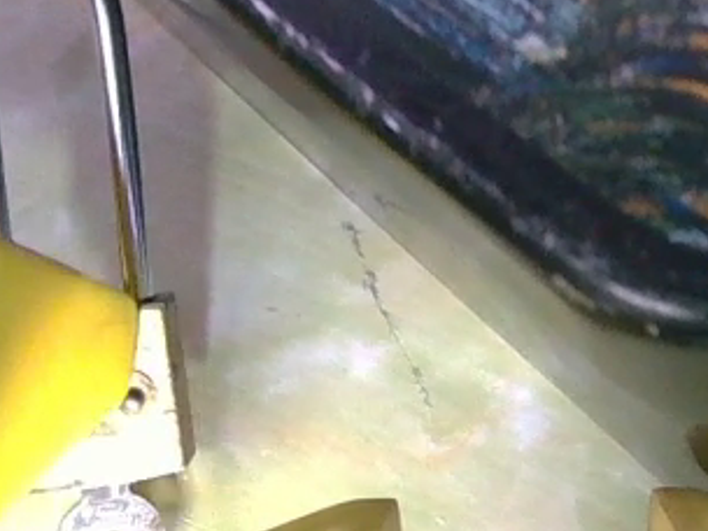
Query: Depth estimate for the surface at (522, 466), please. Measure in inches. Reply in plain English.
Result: Maybe 5.2 in.
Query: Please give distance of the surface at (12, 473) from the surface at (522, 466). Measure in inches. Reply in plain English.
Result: I get 2.6 in.
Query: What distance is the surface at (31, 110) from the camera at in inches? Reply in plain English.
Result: Approximately 8.3 in.
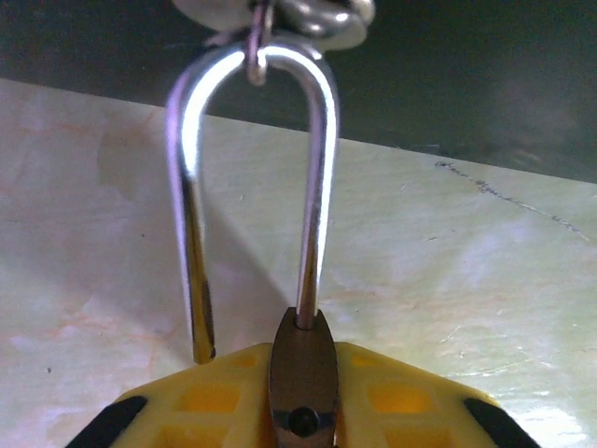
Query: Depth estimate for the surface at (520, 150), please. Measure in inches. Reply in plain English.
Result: Maybe 3.6 in.
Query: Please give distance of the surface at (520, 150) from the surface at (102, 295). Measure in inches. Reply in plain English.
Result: I get 4.7 in.
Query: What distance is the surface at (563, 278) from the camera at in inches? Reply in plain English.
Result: Approximately 3.5 in.
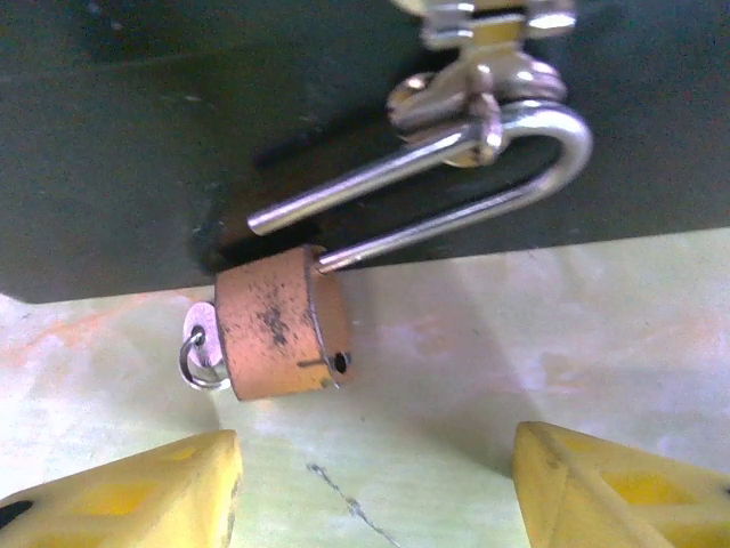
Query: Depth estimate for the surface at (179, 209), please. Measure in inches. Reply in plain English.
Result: Maybe 3.3 in.
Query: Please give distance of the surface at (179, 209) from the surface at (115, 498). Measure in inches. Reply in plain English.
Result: I get 2.0 in.
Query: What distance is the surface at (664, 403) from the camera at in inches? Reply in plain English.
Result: Approximately 3.8 in.
